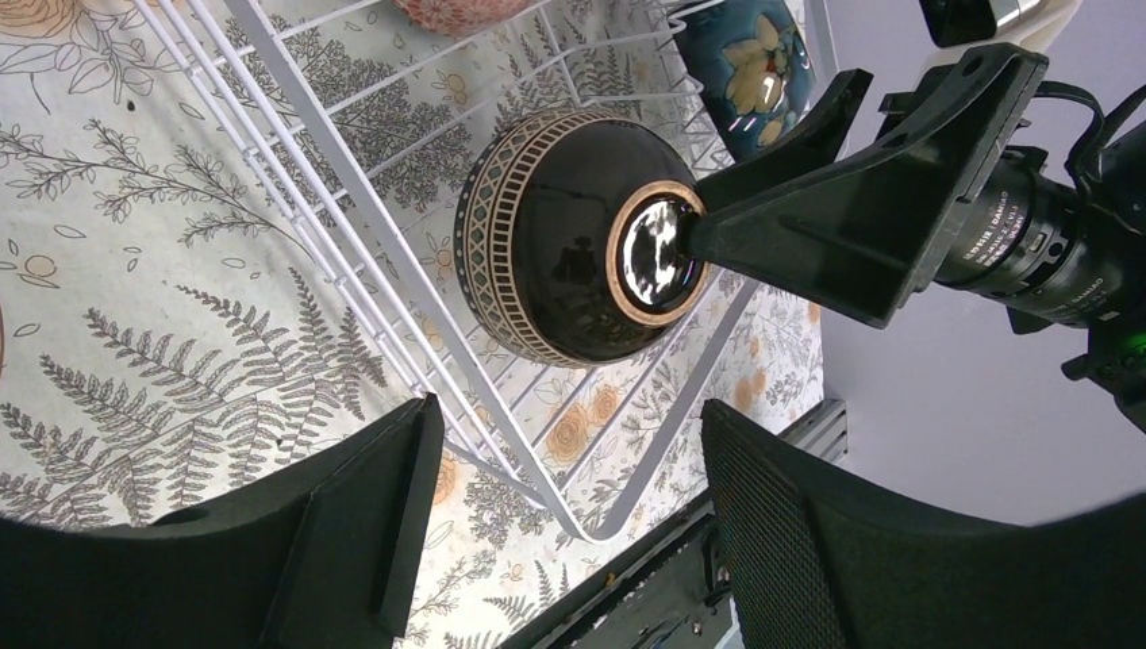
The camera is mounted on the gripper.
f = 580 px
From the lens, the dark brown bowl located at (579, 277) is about 20 cm away.
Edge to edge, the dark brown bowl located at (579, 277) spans 8 cm.
